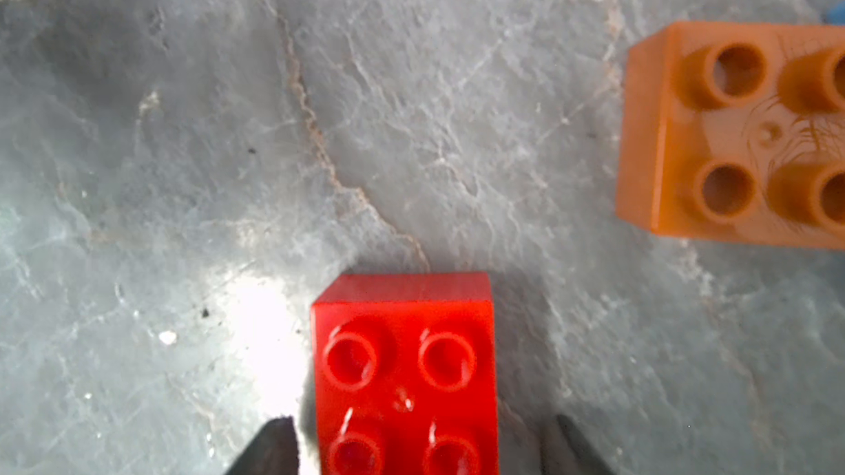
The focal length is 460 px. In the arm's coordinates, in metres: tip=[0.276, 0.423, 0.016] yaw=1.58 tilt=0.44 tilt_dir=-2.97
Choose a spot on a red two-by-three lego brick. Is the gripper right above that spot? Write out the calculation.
Red two-by-three lego brick: at (405, 372)
Going straight down, the gripper lands at: (419, 440)
Error right in the picture ≈ -0.001 m
Error up in the picture ≈ 0.020 m
Picture right, in the arm's axes = (cos(yaw), sin(yaw)) = (cos(1.58), sin(1.58)) = (-0.009, 1.000)
Picture up, in the arm's axes = (-sin(yaw), cos(yaw)) = (-1.000, -0.009)
Move = error right × picture right + error up × picture up = -0.001 × (-0.009, 1.000) + 0.020 × (-1.000, -0.009) = (-0.020, -0.001) m
Target = tip + move = (0.276, 0.423) + (-0.020, -0.001) = (0.256, 0.422) m
Distance to move = √((-0.020)² + (-0.001)²) = 0.02002 m
Lined up (within 0.02 m)? 0.02002 ≥ 0.02, so no
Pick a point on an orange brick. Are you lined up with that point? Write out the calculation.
Orange brick: at (755, 137)
Going straight down, the gripper lands at: (419, 440)
Error right in the picture ≈ 0.053 m
Error up in the picture ≈ 0.058 m
Picture right, in the arm's axes = (cos(yaw), sin(yaw)) = (cos(1.58), sin(1.58)) = (-0.009, 1.000)
Picture up, in the arm's axes = (-sin(yaw), cos(yaw)) = (-1.000, -0.009)
Move = error right × picture right + error up × picture up = 0.053 × (-0.009, 1.000) + 0.058 × (-1.000, -0.009) = (-0.058, 0.052) m
Target = tip + move = (0.276, 0.423) + (-0.058, 0.052) = (0.218, 0.475) m
Distance to move = √((-0.058)² + 0.052²) = 0.078 m
Lined up (within 0.02 m)? 0.078 ≥ 0.02, so no
